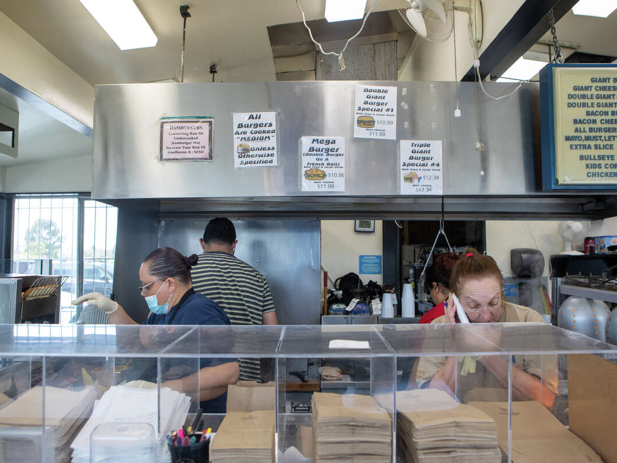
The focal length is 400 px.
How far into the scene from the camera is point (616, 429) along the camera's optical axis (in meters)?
1.01

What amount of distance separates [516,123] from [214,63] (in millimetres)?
2224

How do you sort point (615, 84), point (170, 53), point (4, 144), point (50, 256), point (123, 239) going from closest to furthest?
point (615, 84) → point (123, 239) → point (170, 53) → point (4, 144) → point (50, 256)

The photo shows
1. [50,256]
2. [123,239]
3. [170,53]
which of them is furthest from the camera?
[50,256]

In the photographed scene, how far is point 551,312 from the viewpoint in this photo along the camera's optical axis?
481 cm

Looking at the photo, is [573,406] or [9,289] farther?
[9,289]

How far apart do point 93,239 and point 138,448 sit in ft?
18.2

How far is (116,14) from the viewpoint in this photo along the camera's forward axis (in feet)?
6.98

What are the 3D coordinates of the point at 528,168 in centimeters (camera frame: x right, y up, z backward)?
(100, 29, -184)

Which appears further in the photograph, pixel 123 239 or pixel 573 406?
pixel 123 239

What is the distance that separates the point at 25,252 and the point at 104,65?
13.2 ft

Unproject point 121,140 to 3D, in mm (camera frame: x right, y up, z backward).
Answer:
(-864, 417, -1853)

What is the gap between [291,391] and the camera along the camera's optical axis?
112 cm

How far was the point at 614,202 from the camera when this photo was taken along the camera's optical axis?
2.06 meters

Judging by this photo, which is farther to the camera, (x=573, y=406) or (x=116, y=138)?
(x=116, y=138)

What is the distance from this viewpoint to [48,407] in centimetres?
99

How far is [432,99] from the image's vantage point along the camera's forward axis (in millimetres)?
1844

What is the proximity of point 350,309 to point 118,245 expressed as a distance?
2031 mm

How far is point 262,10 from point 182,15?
47 cm

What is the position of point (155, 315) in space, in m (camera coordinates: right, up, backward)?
(-0.78, -0.43, -2.05)

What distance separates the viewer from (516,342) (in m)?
1.13

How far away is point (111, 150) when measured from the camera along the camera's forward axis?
1.85m

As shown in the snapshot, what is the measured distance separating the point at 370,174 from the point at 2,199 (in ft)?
19.2
